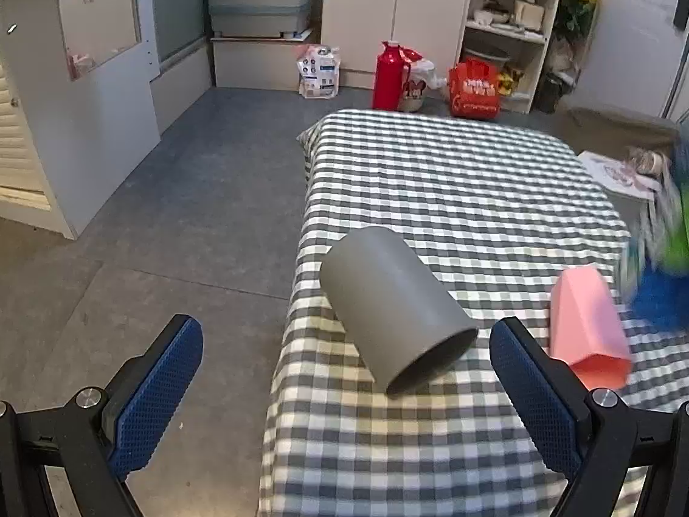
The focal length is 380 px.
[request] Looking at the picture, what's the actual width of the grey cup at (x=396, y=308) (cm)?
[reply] 6.7 centimetres
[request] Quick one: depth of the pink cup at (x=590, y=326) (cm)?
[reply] 21.0 centimetres
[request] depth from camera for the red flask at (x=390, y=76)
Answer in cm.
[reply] 151.1 centimetres
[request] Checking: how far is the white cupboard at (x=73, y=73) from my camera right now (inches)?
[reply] 32.6 inches
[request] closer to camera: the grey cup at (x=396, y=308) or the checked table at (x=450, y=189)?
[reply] the grey cup
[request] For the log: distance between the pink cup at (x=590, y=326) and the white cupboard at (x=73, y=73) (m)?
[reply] 1.248 metres
